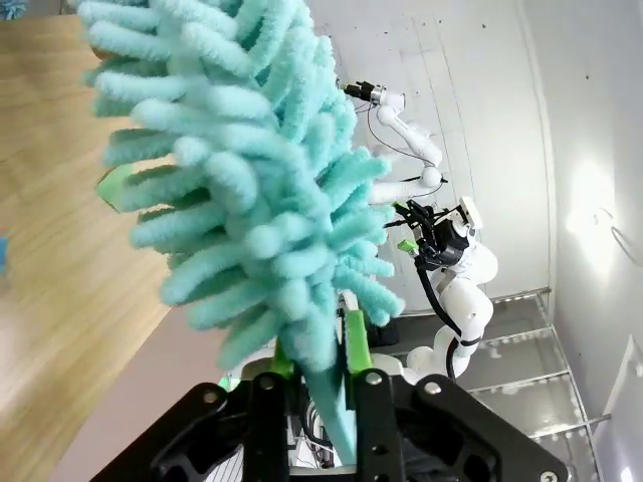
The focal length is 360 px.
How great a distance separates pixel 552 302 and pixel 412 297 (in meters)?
1.720

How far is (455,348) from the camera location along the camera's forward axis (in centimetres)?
88.1

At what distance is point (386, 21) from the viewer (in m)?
2.827

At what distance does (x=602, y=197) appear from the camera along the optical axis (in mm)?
2130

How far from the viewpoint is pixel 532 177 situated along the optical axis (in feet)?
10.515

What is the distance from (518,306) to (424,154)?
9.733ft

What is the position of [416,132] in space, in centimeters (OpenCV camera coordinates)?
(47.7, -57.6, 173.8)

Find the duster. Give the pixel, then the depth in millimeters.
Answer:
(242, 171), 92 millimeters

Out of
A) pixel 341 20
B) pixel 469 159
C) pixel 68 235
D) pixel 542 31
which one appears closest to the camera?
pixel 68 235

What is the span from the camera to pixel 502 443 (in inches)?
2.95

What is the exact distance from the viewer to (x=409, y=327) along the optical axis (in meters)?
4.109

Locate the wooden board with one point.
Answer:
(50, 231)

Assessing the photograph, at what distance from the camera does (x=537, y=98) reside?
2.829 metres

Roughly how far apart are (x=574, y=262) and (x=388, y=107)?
2535mm

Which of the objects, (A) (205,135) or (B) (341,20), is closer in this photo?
(A) (205,135)

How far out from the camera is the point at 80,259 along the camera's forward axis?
47.6cm

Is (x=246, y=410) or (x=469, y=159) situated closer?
(x=246, y=410)

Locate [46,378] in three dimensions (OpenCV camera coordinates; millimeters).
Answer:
(-377, 181, 376)
